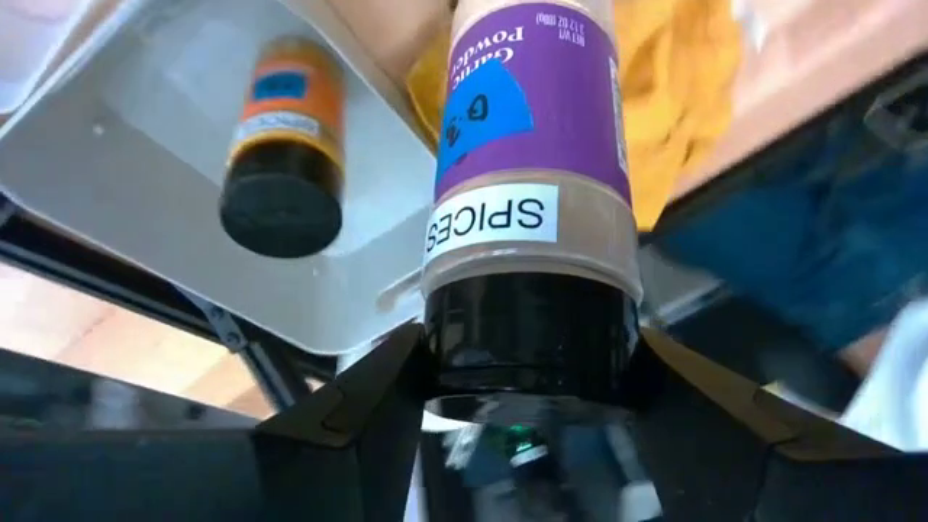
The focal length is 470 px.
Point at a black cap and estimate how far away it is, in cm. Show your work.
Position in the image: (279, 203)
Edge pixels: (221, 199), (338, 199)
Span in the image = 338 - 221 = 117 px
Real span ≈ 4.2 cm
Depth = focal length × real span / span in the image = 470 × 4.2 / 117 = 16.9 cm
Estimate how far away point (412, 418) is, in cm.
9.0
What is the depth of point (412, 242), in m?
0.321
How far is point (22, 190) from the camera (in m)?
0.187
